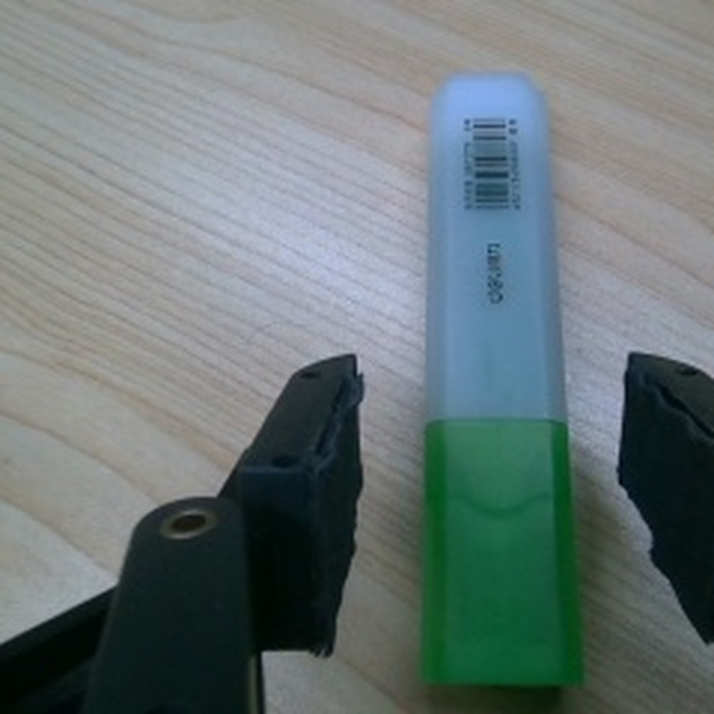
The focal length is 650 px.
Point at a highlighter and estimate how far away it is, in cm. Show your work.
Location: (495, 388)
Edges: (426, 380), (563, 380)
Apparent span = 563 - 426 = 137 px
Actual span ≈ 2.3 cm
Depth = focal length × actual span / apparent span = 650 × 2.3 / 137 = 10.9 cm
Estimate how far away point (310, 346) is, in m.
0.130
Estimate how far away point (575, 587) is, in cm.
9.8
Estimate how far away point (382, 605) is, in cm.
11.0
